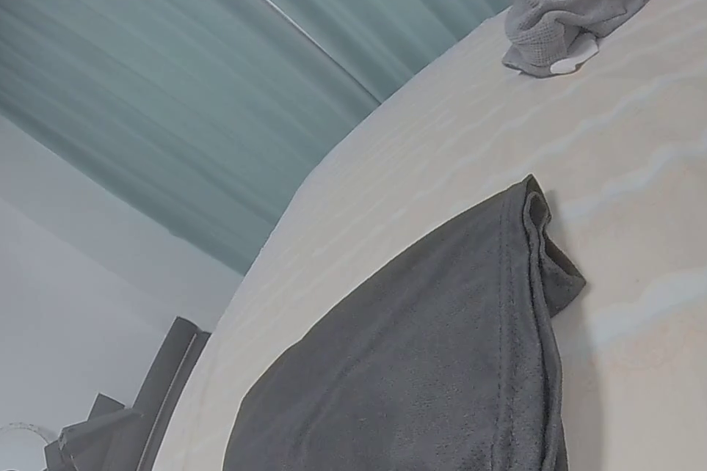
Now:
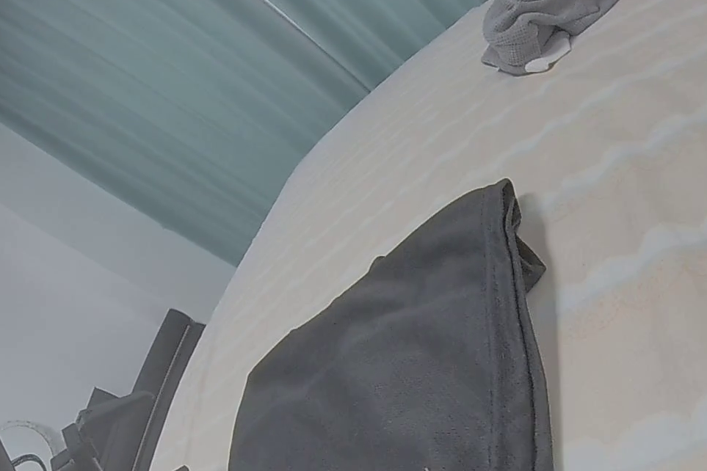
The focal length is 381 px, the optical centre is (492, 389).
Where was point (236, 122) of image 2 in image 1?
[248, 130]
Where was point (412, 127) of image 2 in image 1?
[426, 133]
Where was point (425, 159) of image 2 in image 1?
[442, 164]
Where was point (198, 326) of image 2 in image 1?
[204, 335]
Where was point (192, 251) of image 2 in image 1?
[201, 259]
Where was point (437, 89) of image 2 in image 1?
[453, 95]
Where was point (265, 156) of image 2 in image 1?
[276, 166]
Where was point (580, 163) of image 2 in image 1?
[623, 165]
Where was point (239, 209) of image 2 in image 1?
[249, 218]
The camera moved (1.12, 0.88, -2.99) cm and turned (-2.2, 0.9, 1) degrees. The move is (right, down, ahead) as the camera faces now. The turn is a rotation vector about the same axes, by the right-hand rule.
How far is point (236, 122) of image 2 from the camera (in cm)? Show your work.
Same point in image 1: (248, 130)
Lens distortion: too large to triangulate
Estimated depth ≈ 135.9 cm
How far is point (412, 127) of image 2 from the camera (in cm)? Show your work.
Same point in image 1: (426, 133)
Lens distortion: too large to triangulate
Estimated depth ≈ 45.1 cm
